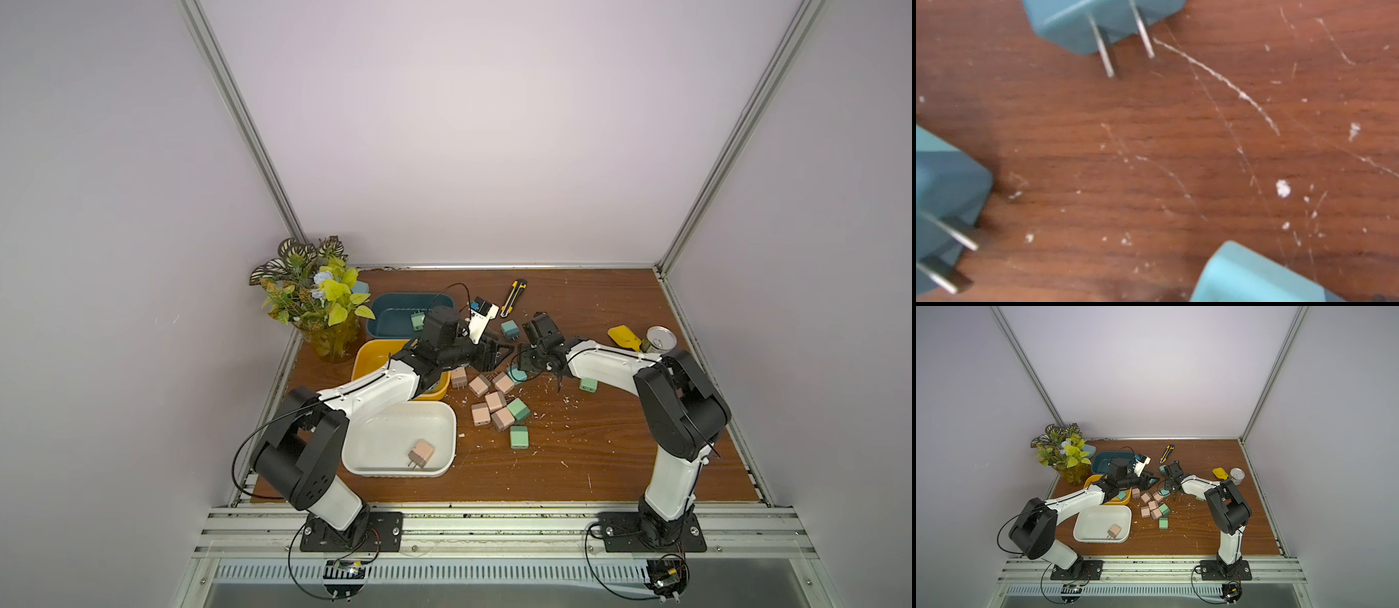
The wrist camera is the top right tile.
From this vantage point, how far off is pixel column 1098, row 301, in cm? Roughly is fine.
14cm
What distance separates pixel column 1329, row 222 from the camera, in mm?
111mm
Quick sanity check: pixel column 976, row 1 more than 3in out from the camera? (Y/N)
Y
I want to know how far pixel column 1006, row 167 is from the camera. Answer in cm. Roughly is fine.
15cm
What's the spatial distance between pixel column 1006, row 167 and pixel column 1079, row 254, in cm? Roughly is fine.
4cm
